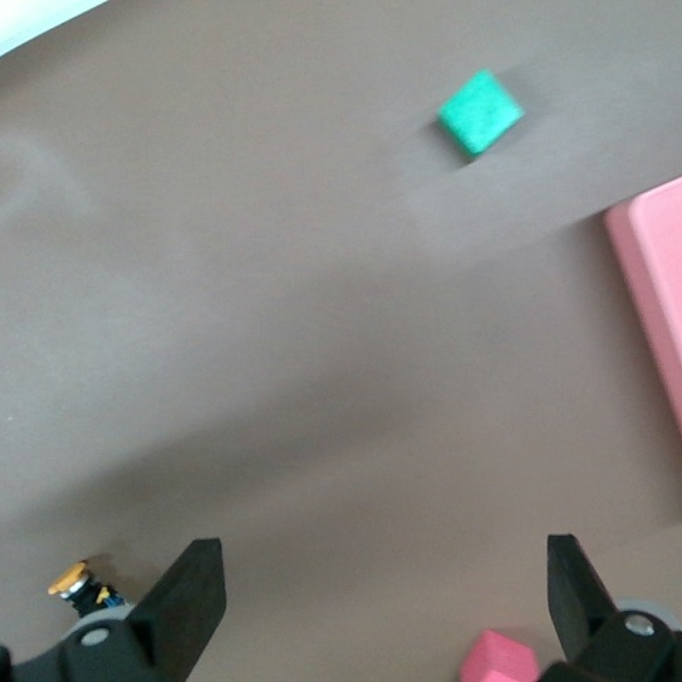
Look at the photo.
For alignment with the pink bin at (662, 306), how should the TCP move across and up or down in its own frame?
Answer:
It's 20.7 cm right and 5.7 cm up in the gripper's frame.
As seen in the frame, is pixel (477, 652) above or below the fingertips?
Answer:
In the frame, pixel (477, 652) is below the fingertips.
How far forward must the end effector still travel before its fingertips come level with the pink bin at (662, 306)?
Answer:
The pink bin at (662, 306): 28.4 cm.
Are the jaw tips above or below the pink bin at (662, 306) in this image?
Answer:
In the image, the jaw tips are below the pink bin at (662, 306).
